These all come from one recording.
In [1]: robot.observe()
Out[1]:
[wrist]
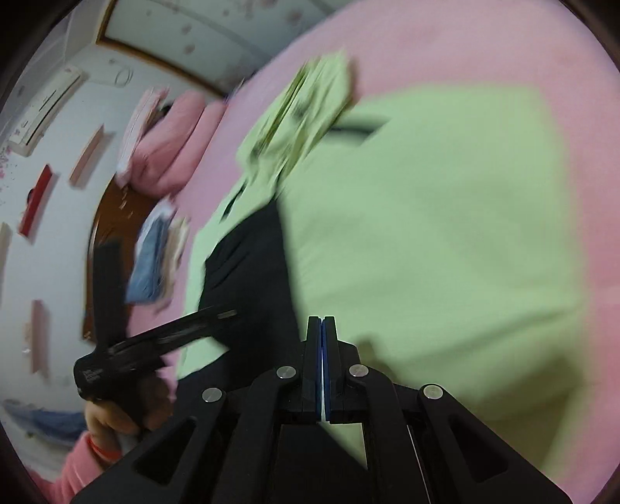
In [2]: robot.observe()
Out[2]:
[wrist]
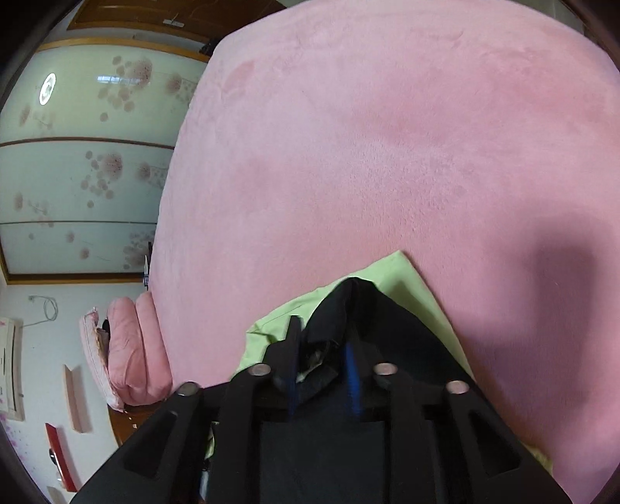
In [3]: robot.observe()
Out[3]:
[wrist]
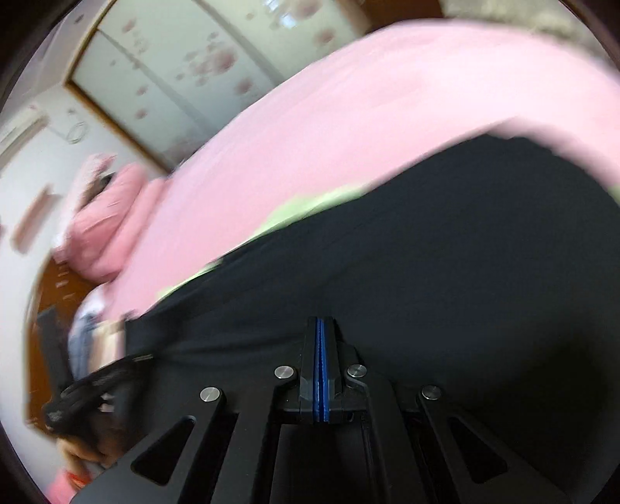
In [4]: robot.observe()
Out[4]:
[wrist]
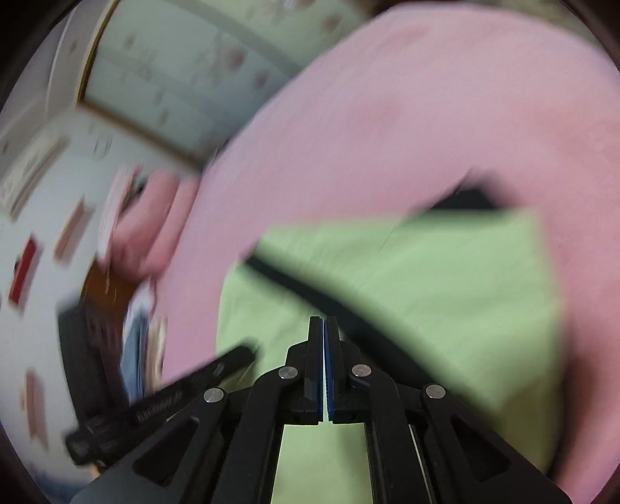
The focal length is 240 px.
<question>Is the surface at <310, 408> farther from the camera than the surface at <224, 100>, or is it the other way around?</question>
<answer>The surface at <224, 100></answer>
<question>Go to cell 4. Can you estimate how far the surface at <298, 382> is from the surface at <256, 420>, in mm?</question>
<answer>Approximately 23 mm</answer>
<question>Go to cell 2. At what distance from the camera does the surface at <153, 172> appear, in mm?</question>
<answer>Approximately 1496 mm</answer>
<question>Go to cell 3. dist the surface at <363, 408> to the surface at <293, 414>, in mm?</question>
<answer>Approximately 23 mm</answer>
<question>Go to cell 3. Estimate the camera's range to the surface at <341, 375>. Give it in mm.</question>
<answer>Approximately 79 mm</answer>
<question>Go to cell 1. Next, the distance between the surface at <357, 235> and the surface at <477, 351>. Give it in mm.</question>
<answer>Approximately 119 mm</answer>
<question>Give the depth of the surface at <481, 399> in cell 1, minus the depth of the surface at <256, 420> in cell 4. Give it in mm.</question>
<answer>32 mm</answer>
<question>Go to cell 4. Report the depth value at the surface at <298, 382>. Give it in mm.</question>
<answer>Approximately 73 mm</answer>
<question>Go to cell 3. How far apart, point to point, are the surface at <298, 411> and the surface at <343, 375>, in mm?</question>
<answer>Approximately 23 mm</answer>
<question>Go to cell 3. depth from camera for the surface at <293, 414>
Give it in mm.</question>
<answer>Approximately 64 mm</answer>
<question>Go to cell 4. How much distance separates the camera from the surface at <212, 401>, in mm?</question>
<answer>Approximately 59 mm</answer>
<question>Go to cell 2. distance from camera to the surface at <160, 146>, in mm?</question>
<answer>Approximately 1392 mm</answer>
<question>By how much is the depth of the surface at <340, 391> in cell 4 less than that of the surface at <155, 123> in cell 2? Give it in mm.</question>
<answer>1164 mm</answer>
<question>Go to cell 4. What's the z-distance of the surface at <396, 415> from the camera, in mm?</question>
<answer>Approximately 52 mm</answer>
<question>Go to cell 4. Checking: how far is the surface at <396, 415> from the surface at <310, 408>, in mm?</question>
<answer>Approximately 26 mm</answer>
